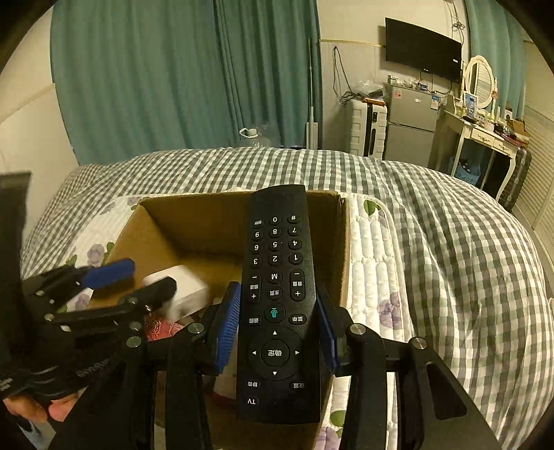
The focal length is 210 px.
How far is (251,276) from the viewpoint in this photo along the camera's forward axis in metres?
0.12

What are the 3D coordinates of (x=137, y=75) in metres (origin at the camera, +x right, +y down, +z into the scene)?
(-0.827, -0.930, 0.798)

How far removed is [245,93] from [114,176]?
1802mm

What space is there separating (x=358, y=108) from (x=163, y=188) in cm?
141.6

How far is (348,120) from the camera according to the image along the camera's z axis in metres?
1.46

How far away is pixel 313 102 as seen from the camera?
1.73 meters

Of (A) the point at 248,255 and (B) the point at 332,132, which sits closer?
(A) the point at 248,255

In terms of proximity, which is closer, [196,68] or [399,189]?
[399,189]

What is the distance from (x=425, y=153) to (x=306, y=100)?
1.17m

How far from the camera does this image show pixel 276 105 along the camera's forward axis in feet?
5.99

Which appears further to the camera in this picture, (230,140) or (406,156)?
(230,140)

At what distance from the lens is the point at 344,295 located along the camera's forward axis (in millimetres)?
115

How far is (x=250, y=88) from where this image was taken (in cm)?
174.8

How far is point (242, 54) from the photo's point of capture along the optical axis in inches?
59.07

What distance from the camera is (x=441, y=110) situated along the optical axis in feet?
3.96

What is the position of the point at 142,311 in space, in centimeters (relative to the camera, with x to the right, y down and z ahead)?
(-8.7, 5.1, 11.2)

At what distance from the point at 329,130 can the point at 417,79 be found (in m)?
1.03

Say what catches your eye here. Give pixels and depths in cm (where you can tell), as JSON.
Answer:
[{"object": "wall TV", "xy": [422, 48]}, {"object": "grey checked blanket", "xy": [450, 225], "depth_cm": 21.0}, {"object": "dressing table", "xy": [484, 135]}, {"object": "fridge", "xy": [412, 124], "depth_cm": 121.8}, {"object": "black remote control", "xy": [277, 300], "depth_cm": 10.7}]
